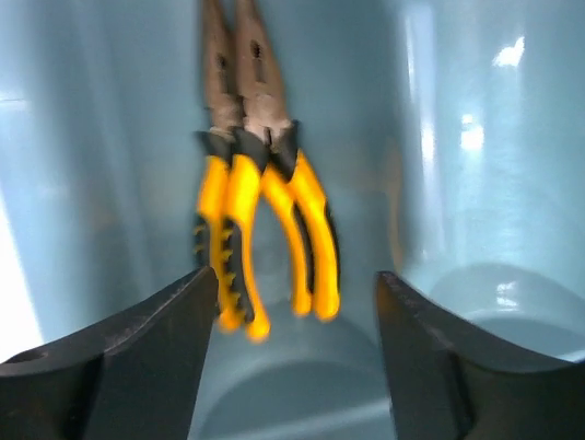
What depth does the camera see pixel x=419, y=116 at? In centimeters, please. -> Pixel x=419, y=116 lies at roughly 21.1 centimeters from the camera.
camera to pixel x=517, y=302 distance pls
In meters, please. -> From the viewpoint of this photo, pixel x=517, y=302 is 0.250 meters away.
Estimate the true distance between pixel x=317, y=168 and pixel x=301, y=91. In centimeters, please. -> The vector from pixel x=317, y=168 to pixel x=301, y=91 has a length of 3.7 centimeters.
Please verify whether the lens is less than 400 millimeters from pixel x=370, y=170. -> Yes
